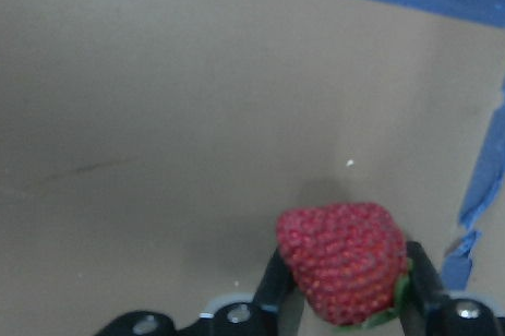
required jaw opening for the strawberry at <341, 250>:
0.03m
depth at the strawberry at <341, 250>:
0.13m
